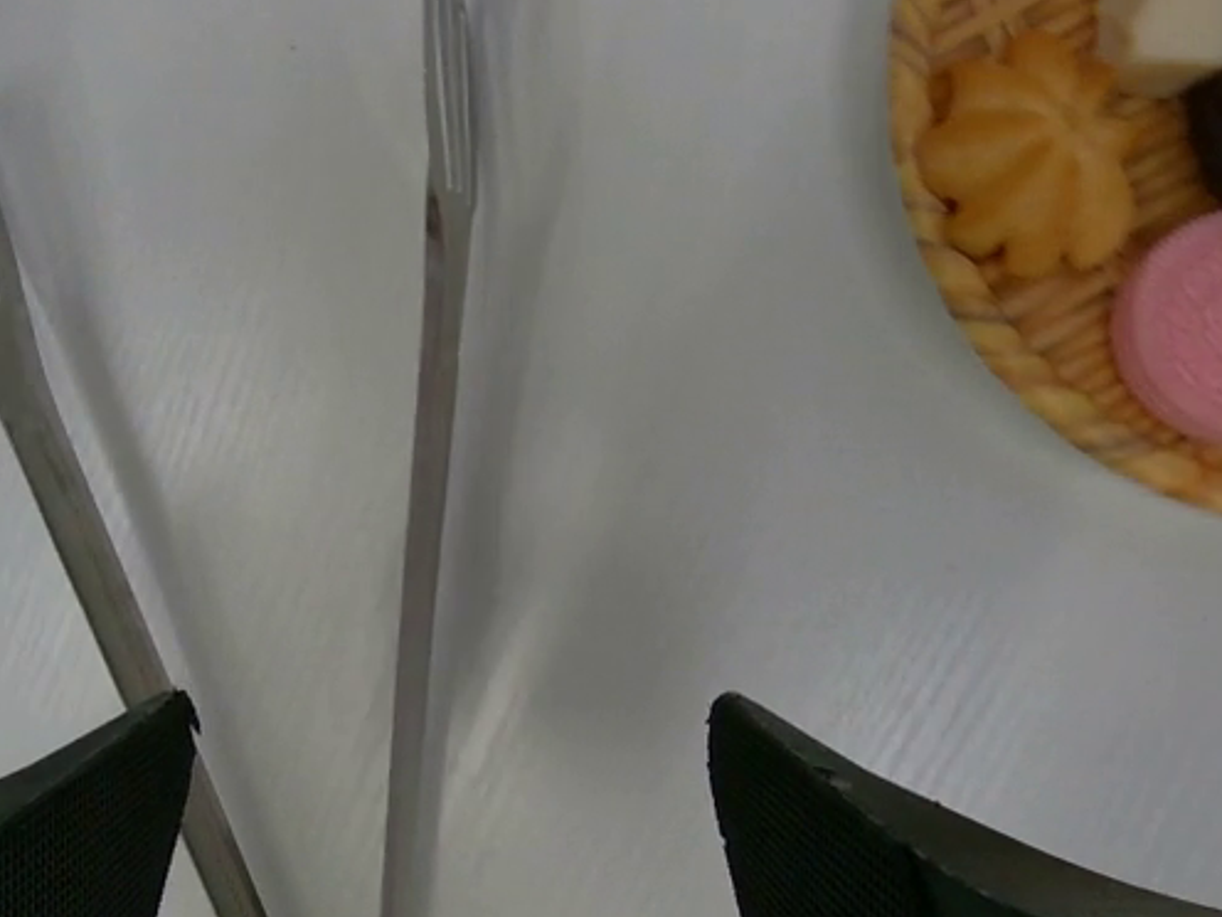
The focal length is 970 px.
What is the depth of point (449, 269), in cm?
21.8
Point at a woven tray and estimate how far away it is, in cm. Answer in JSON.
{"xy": [1040, 331], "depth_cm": 18.4}
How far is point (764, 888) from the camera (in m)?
0.123
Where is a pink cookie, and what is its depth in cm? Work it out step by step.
Location: (1188, 301)
Edge pixels: (1183, 228), (1183, 432)
Size in pixels = 432 - 228 = 204 px
Real size ~ 3.7 cm
Depth = focal length * real size / size in pixels = 970 * 3.7 / 204 = 17.6 cm
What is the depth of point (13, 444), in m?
0.242
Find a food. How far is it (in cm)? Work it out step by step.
Location: (1023, 154)
Edge pixels: (992, 60), (1072, 264)
Size in pixels = sqrt((1072 - 992)**2 + (264 - 60)**2) = 219 px
Real size ~ 4.0 cm
Depth = focal length * real size / size in pixels = 970 * 4.0 / 219 = 17.7 cm
